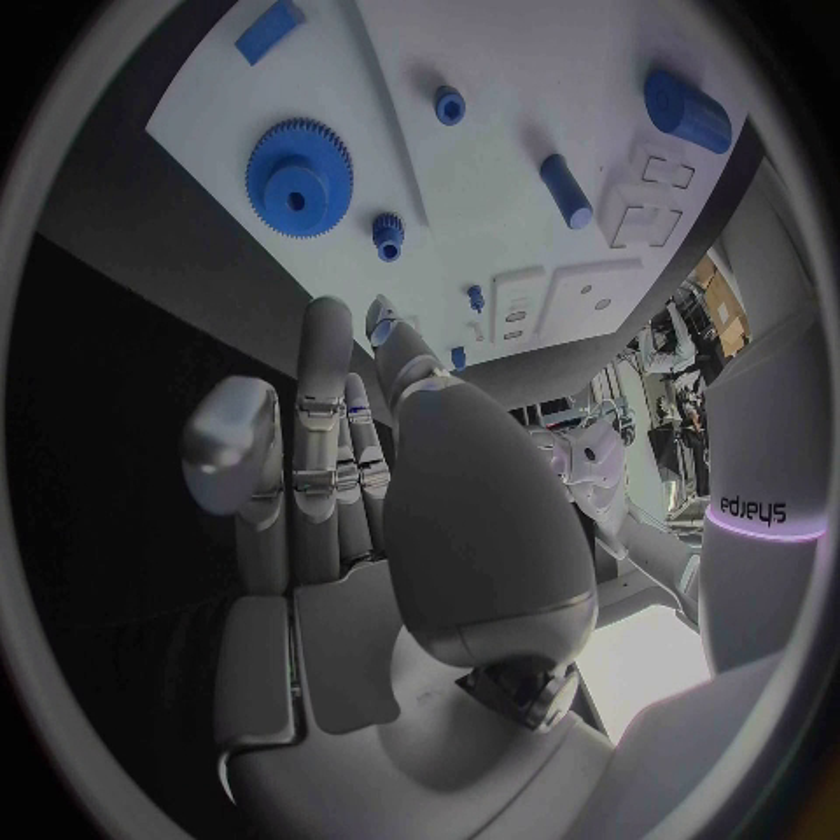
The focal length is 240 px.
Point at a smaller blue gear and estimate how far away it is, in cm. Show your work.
Position in the image: (389, 231)
Opposite edges: (388, 214), (388, 261)
Apparent size = 261 - 214 = 47 px
True size ≈ 2.6 cm
Depth = focal length * true size / apparent size = 240 * 2.6 / 47 = 13.3 cm
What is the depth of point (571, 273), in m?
0.183
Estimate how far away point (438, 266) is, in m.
0.180
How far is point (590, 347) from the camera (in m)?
0.353
